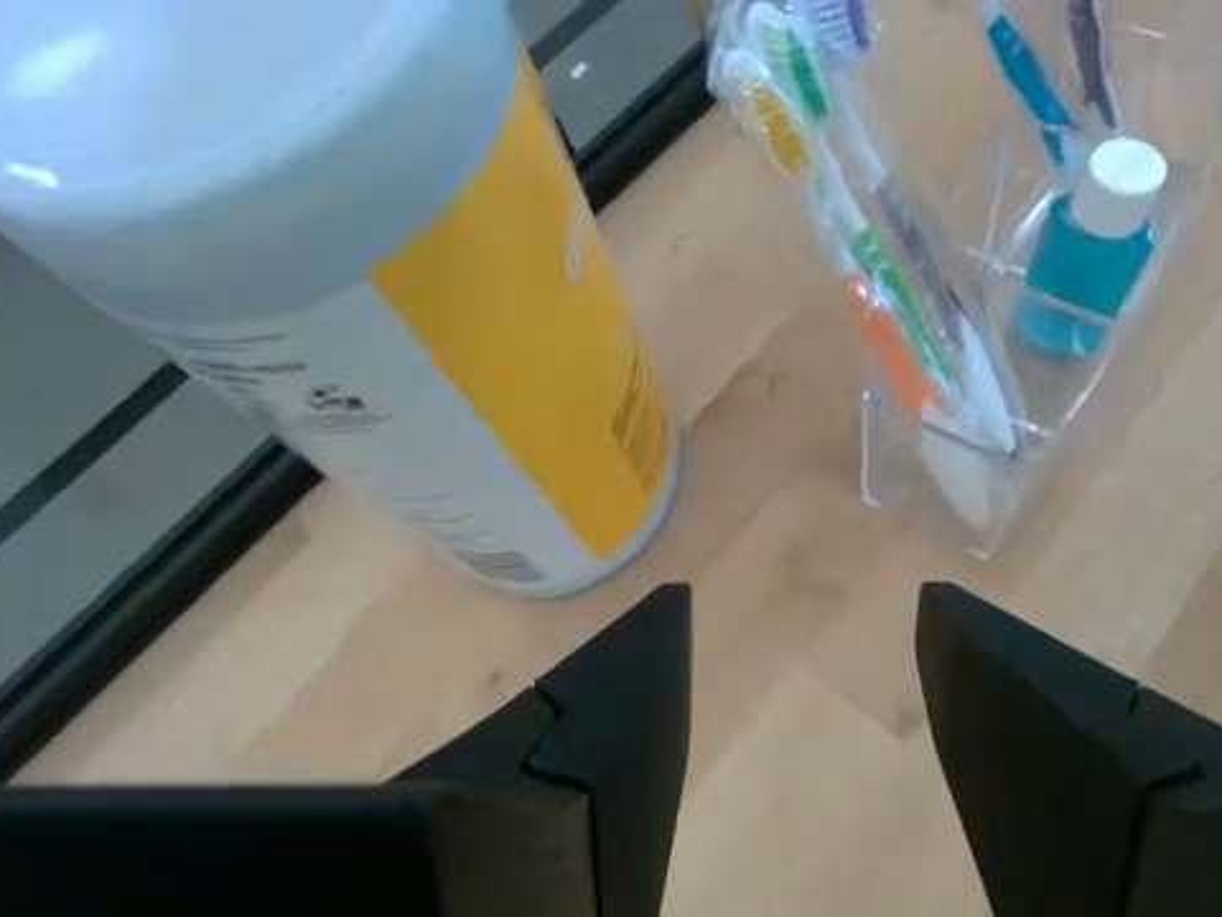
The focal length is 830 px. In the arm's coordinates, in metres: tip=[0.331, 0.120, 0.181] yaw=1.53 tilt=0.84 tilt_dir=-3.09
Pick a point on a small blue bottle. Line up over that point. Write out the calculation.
Small blue bottle: at (1093, 245)
Going straight down, the gripper lands at: (812, 786)
Error right in the picture ≈ 0.098 m
Error up in the picture ≈ 0.152 m
Picture right, in the arm's axes = (cos(yaw), sin(yaw)) = (cos(1.53), sin(1.53)) = (0.041, 0.999)
Picture up, in the arm's axes = (-sin(yaw), cos(yaw)) = (-0.999, 0.041)
Move = error right × picture right + error up × picture up = 0.098 × (0.041, 0.999) + 0.152 × (-0.999, 0.041) = (-0.148, 0.104) m
Goal = tip + move = (0.331, 0.120) + (-0.148, 0.104) = (0.183, 0.224) m
Length of the move = √((-0.148)² + 0.104²) = 0.181 m
Lined up already (within 0.02 m)? 0.181 ≥ 0.02, so no
